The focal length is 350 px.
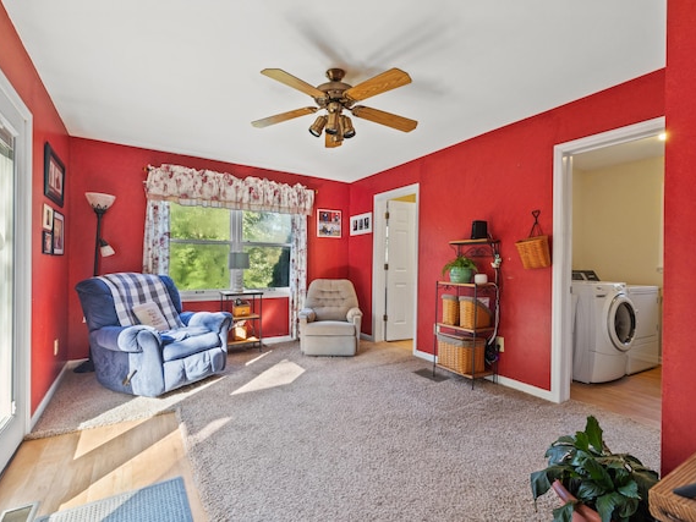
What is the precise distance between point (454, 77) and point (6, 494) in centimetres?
349

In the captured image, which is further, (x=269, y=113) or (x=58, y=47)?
(x=269, y=113)

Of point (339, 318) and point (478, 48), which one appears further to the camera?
point (339, 318)

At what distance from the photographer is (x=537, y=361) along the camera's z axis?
308cm

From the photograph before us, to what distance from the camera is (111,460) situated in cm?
197

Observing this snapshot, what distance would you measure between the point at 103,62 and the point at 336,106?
1570 mm

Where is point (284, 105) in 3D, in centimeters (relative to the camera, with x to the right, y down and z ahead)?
(-53, -128, 287)

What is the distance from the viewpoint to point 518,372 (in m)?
3.24

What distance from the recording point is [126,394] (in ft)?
9.49

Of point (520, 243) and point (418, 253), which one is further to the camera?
point (418, 253)

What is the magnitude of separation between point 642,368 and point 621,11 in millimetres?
3569

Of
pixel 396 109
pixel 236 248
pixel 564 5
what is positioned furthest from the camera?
pixel 236 248

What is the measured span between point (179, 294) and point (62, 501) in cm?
244

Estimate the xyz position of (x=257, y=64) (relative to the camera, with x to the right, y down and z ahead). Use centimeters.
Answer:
(-60, -129, 229)

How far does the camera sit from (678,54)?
1.05 meters

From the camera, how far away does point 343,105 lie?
2410 millimetres

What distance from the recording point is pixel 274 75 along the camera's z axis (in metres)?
1.97

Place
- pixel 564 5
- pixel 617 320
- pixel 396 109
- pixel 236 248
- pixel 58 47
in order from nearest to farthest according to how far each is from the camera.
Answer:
pixel 564 5 < pixel 58 47 < pixel 396 109 < pixel 617 320 < pixel 236 248

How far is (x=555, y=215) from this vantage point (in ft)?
9.65

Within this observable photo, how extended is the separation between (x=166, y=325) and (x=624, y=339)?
4529 mm

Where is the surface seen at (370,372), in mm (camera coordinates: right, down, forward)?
(223, 1148, 3630)

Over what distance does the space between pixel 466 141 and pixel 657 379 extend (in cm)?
304

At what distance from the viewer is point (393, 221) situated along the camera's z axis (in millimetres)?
5057
